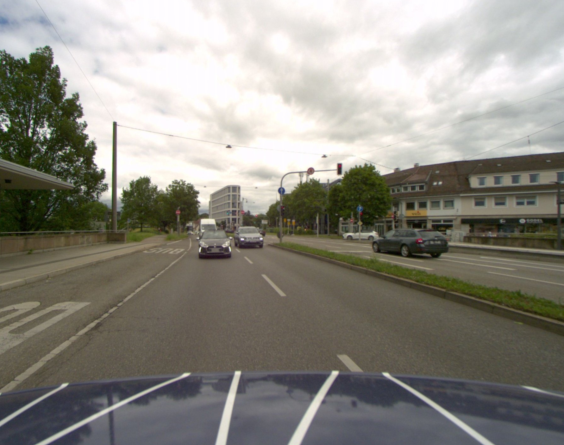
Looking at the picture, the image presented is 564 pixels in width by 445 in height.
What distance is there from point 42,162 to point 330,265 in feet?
64.5

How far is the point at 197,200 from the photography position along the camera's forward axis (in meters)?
43.4

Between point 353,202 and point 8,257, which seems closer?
point 8,257

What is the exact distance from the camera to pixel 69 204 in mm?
18558

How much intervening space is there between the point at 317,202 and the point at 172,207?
120 ft

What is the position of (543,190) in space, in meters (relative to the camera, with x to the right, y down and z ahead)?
(32.46, -3.94, 42.43)

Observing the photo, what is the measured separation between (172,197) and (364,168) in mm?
29292

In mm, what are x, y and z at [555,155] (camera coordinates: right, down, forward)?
(37208, -9191, 46934)

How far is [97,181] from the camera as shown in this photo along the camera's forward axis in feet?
68.4

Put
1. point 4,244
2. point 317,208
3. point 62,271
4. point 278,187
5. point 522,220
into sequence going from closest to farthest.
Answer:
point 62,271, point 4,244, point 278,187, point 522,220, point 317,208

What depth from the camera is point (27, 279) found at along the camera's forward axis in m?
7.09

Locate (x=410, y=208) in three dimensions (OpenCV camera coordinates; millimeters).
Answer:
(21515, -2458, 54259)

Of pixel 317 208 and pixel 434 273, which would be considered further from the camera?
pixel 317 208

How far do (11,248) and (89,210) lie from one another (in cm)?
1052

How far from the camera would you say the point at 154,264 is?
40.5ft

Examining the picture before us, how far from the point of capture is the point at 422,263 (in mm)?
14883

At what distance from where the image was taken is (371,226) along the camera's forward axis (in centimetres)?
4723

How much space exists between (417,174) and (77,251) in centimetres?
5122

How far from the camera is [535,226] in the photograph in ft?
160

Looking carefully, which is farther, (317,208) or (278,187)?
(317,208)

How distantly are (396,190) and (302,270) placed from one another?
49961 millimetres

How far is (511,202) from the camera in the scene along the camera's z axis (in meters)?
44.1

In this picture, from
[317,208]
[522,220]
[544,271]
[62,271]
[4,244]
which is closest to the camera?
[62,271]
